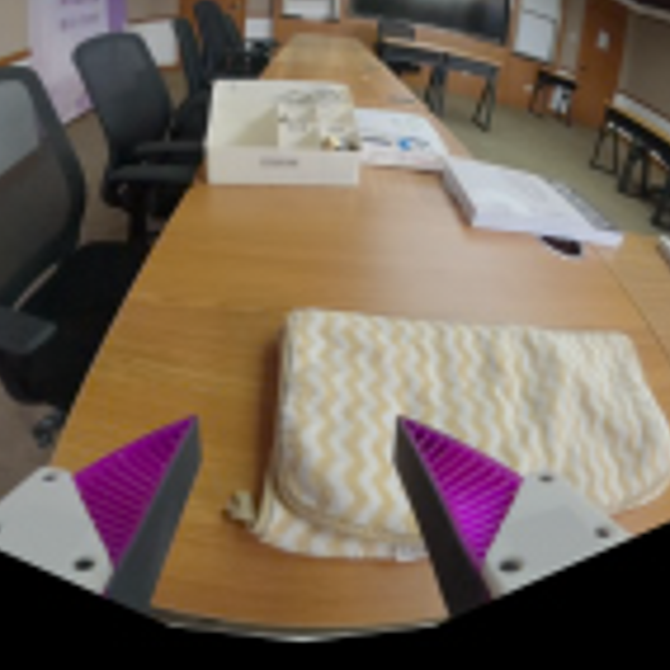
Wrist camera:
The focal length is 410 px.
Q: Compute the depth of point column 629, row 261 in camera coordinates.
Options: 20.3 inches | 5.0 inches | 10.1 inches
A: 20.3 inches
Q: Give me the direct distance from point column 309, row 493 to point column 488, row 280.
Options: 8.1 inches | 5.3 inches | 12.3 inches
A: 12.3 inches
Q: Quick one: depth of point column 488, row 280?
Options: 28.5 inches | 16.9 inches
A: 16.9 inches
